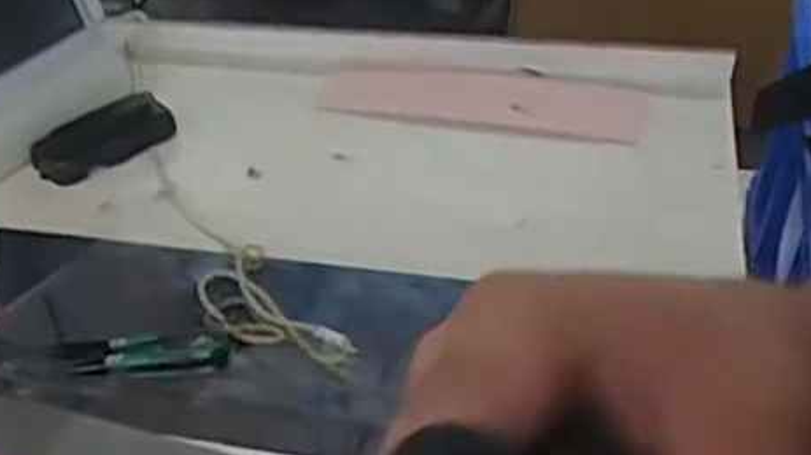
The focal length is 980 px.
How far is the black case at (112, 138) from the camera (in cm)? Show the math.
Endpoints: (34, 168), (169, 109)
Physical span ≈ 11.3 cm
Span in the image = sqrt((169 - 34)^2 + (168 - 109)^2) = 147 px
Depth = focal length * physical span / span in the image = 980 * 11.3 / 147 = 75.3 cm
